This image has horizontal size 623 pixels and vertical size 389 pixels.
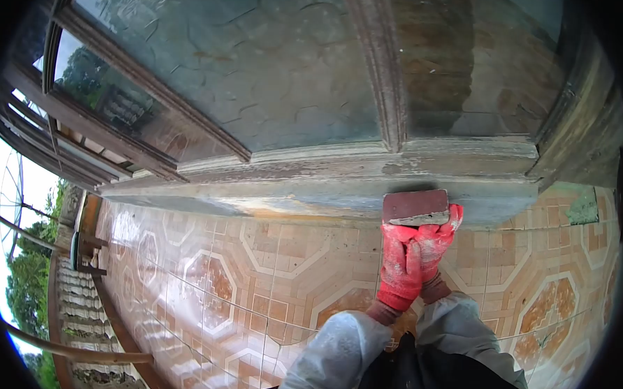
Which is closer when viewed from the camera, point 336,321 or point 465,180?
point 465,180

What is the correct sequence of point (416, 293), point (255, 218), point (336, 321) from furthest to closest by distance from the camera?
point (255, 218)
point (336, 321)
point (416, 293)

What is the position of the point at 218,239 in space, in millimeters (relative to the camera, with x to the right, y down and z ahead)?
(-349, 172, 743)

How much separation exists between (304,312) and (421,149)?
1.692 feet

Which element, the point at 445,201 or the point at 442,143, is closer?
the point at 442,143

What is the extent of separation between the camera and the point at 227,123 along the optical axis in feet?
0.812

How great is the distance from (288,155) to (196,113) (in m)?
0.135

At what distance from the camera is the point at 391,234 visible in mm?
318

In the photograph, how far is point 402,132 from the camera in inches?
8.25

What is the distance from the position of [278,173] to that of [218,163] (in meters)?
0.109

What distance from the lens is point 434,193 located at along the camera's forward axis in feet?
0.885

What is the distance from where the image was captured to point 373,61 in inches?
5.07

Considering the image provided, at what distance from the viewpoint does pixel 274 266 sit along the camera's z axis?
0.619m

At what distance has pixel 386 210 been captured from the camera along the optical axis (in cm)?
29.9

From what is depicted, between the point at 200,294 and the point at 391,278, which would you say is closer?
the point at 391,278

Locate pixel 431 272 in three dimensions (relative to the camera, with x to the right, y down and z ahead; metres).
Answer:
(0.216, 0.140, 0.323)

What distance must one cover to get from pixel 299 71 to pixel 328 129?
3.55 inches

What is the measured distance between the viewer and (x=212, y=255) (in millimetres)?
736

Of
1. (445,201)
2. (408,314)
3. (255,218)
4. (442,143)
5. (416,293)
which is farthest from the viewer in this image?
(255,218)

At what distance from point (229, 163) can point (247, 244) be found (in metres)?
0.419

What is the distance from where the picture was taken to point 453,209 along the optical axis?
0.259 metres

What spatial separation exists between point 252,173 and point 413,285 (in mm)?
325

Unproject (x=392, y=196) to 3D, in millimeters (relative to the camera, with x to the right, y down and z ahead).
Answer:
(119, 3, 299)
